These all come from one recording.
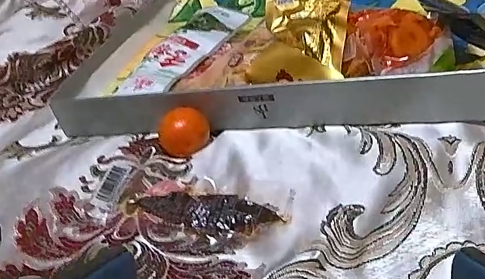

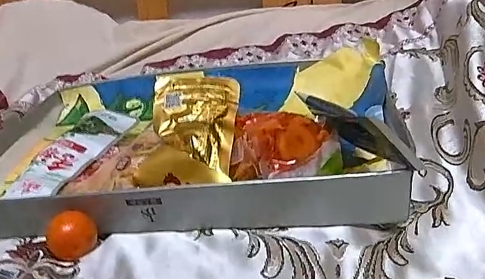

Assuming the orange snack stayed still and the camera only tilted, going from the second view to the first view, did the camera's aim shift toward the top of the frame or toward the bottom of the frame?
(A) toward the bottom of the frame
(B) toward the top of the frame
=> A
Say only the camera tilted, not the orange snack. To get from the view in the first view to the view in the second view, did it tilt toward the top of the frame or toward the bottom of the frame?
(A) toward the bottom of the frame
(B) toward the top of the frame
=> B
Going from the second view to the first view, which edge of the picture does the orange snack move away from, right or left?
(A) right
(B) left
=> B
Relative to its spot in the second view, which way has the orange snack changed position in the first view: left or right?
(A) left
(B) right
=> B
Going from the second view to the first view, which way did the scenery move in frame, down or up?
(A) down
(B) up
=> B
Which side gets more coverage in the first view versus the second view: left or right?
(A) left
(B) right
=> A
